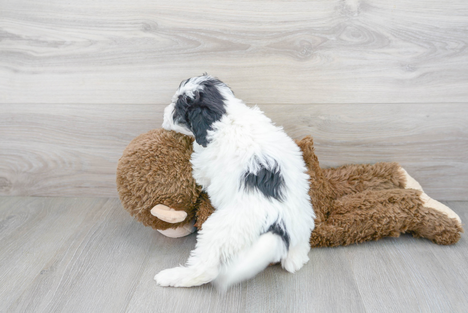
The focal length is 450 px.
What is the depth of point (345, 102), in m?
0.815
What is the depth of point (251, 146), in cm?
64.9
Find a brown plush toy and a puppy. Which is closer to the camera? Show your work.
Brown plush toy: at (329, 193), depth ≈ 78.0 cm
Puppy: at (240, 187), depth ≈ 64.0 cm
Compare the depths: 64.0 < 78.0
Answer: puppy
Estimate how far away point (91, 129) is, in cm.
86.3
